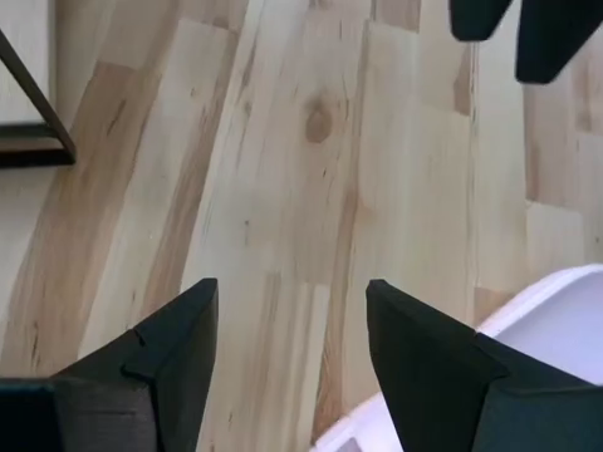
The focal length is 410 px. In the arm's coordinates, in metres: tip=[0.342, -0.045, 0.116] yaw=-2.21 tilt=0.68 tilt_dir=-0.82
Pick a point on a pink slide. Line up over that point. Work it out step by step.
Pink slide: at (581, 320)
Where the gripper would land: (246, 335)
Gap right in the picture ≈ 0.204 m
Gap up in the picture ≈ 0.007 m
Picture right, in the arm's axes = (cos(yaw), sin(yaw)) = (cos(-2.21), sin(-2.21)) = (-0.597, -0.803)
Picture up, in the arm's axes = (-sin(yaw), cos(yaw)) = (0.803, -0.597)
Move = gap right · picture right + gap up · picture up = 0.204 · (-0.597, -0.803) + 0.007 · (0.803, -0.597) = (-0.116, -0.168) m
Target = tip + move = (0.342, -0.045) + (-0.116, -0.168) = (0.226, -0.213) m
Distance to move = √((-0.116)² + (-0.168)²) = 0.204 m
Already lined up (within 0.02 m)? 0.204 ≥ 0.02, so no
